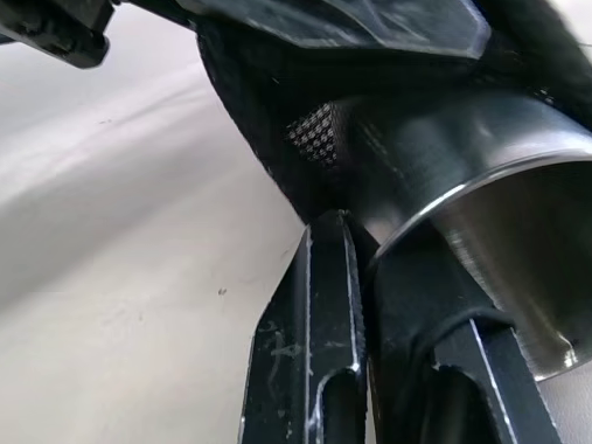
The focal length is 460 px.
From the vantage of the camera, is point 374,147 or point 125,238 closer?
point 374,147

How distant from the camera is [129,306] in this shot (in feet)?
0.45

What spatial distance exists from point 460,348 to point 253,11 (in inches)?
2.27

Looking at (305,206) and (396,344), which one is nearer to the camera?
(396,344)

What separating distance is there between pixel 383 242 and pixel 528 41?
0.142ft

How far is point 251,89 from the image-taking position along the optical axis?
0.09 metres

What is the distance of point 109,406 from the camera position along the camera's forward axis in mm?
116

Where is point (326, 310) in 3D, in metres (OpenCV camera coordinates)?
(0.004, 0.012, 0.062)

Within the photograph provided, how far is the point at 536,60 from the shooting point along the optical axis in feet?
0.26

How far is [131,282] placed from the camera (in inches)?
5.62

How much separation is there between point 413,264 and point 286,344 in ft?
0.07

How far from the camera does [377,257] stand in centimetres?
7.0

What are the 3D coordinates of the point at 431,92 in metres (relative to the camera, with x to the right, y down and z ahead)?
(0.023, -0.022, 0.075)

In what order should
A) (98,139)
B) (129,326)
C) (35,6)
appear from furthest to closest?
(98,139), (129,326), (35,6)

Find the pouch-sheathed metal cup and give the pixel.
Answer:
[517, 233]

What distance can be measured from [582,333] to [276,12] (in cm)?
8.4

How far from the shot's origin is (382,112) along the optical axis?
7.9 cm

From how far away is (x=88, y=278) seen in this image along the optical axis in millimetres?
148
